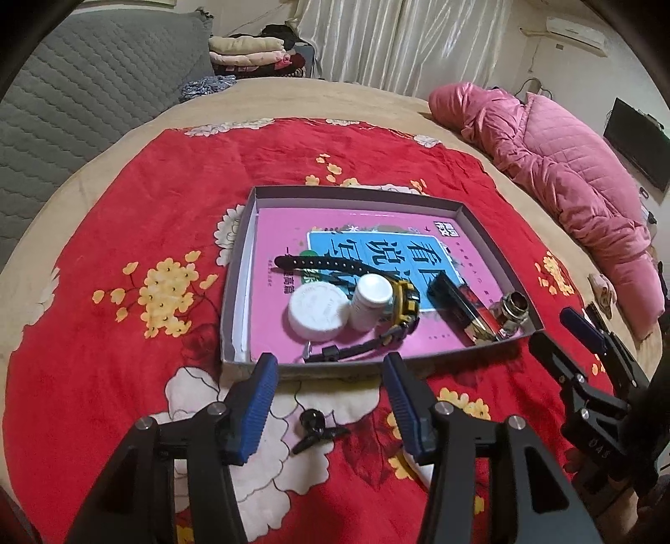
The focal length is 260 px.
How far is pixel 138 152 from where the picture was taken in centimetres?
36.6

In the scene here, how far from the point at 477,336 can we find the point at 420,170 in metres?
0.371

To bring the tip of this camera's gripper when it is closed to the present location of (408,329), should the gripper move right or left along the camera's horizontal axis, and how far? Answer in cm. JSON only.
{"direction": "right", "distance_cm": 5.8}

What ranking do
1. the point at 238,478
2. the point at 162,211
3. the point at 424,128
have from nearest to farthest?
the point at 238,478 < the point at 162,211 < the point at 424,128

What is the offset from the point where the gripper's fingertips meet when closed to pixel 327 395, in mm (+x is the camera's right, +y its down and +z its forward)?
(-3, 42, 52)

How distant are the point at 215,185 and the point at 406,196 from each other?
0.273m

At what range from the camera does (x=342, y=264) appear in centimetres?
23.5

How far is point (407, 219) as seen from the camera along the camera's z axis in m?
0.332

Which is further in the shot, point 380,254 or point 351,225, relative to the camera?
point 351,225

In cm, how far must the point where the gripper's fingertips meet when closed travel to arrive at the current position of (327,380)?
6.7

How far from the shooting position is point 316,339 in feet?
0.637

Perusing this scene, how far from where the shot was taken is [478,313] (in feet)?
0.707

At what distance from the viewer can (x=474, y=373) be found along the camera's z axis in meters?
0.206

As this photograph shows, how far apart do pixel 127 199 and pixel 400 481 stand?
18.71 inches

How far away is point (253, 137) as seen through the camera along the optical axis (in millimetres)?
430

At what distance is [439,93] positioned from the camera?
2.542 ft

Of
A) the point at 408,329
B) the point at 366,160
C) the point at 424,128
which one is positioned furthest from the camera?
the point at 424,128

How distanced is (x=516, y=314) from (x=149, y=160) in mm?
625

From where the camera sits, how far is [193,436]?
0.060 metres

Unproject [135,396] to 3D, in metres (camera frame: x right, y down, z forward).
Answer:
(-0.153, 0.081, 0.144)

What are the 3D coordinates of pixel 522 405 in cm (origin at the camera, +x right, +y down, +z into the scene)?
(19.1, 11.4, 18.7)

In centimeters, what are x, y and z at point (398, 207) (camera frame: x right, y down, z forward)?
(9.2, -11.8, 33.6)

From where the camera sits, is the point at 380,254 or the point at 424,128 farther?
the point at 424,128

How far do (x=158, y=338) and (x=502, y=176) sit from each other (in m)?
0.897

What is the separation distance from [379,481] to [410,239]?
0.863 ft

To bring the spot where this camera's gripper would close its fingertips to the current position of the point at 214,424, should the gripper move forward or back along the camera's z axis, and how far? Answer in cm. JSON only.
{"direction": "back", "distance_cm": 6.4}

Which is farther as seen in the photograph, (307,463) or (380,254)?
(380,254)
